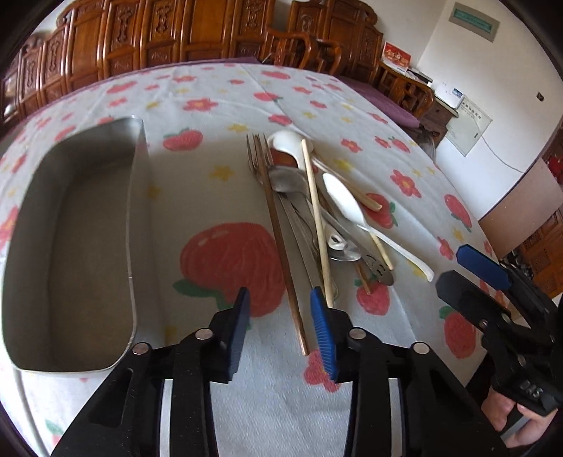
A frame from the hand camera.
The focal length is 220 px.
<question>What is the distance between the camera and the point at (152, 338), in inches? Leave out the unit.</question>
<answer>3.4</answer>
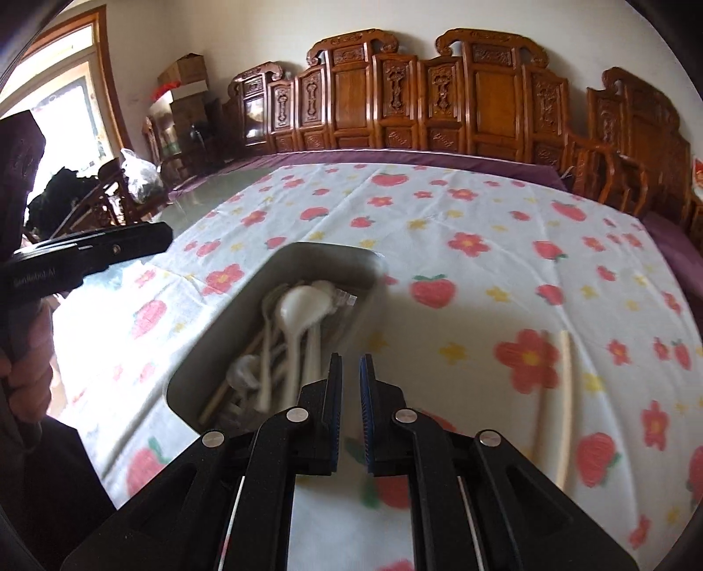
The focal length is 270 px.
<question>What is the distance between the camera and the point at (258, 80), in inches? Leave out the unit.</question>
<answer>48.6</answer>
